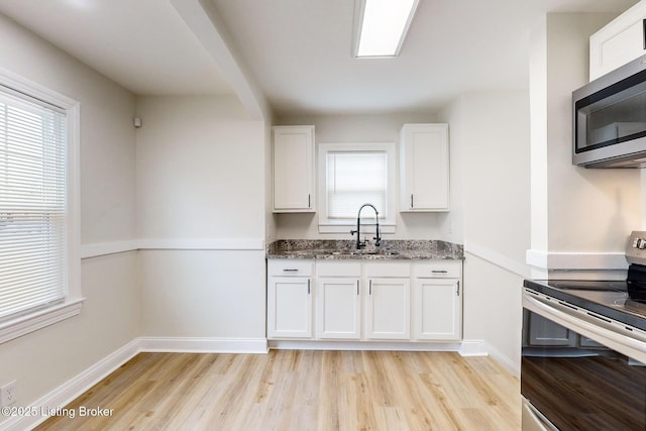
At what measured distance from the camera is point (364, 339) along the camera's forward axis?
2840 mm

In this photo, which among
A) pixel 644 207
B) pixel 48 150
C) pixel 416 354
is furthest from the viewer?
pixel 416 354

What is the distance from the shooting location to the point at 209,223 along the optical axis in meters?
2.89

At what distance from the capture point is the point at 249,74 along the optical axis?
7.82ft

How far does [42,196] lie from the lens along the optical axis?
1.98 metres

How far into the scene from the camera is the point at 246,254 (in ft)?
9.45

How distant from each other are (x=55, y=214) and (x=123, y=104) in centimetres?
121

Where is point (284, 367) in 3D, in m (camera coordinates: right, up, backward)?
(-0.33, -1.30, -2.56)

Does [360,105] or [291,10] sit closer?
[291,10]

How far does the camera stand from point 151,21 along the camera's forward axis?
179cm

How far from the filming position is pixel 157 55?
2.16 meters

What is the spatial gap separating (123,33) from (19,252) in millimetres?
1503

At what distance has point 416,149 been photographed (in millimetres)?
3139

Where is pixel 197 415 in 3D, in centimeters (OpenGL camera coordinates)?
(-81, -130, -195)

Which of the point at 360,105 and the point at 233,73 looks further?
the point at 360,105

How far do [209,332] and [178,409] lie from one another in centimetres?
89

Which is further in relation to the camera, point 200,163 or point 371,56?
point 200,163

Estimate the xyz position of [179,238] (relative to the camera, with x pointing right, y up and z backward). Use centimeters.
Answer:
(-138, -22, -289)

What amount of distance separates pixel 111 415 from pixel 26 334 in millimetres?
725

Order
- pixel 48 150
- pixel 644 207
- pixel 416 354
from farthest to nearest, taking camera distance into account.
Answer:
pixel 416 354 → pixel 48 150 → pixel 644 207

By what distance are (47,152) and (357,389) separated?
8.93 ft

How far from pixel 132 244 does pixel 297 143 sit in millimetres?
1871

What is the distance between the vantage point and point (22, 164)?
1846mm
